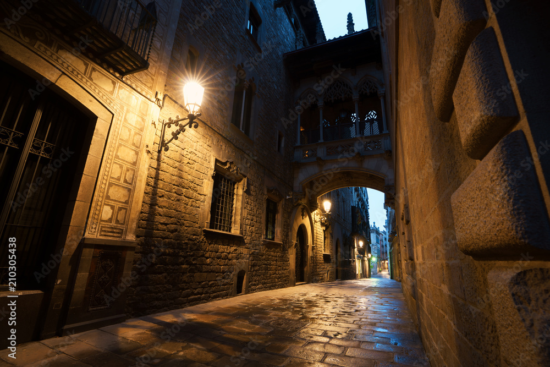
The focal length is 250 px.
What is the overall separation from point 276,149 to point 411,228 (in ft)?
21.5

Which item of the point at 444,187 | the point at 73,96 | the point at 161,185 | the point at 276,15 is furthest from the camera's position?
the point at 276,15

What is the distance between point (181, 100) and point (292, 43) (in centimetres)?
964

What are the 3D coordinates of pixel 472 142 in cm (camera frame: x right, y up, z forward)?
(65, 14, 82)

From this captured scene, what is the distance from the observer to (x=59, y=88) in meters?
3.36

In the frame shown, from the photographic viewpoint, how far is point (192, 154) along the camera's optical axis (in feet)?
18.5

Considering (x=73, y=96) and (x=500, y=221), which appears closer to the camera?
(x=500, y=221)

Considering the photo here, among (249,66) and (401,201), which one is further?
(249,66)

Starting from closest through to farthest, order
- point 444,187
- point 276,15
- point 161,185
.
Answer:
point 444,187, point 161,185, point 276,15

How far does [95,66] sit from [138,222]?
2.50 m

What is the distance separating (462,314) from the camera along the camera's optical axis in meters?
1.27

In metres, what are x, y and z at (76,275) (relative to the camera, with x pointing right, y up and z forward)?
(-2.58, -1.20, 3.25)

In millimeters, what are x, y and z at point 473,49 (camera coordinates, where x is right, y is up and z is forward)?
(622, 420, 782)

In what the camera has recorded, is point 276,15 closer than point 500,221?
No

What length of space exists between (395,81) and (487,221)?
4098 millimetres

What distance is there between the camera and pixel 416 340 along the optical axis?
3117 mm

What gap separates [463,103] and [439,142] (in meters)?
0.69

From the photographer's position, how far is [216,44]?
6.98m

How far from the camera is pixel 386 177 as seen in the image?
9680mm

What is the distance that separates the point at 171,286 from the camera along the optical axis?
15.6 ft

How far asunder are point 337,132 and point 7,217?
10722 millimetres

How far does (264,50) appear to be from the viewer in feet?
31.8

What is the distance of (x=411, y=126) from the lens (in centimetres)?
278
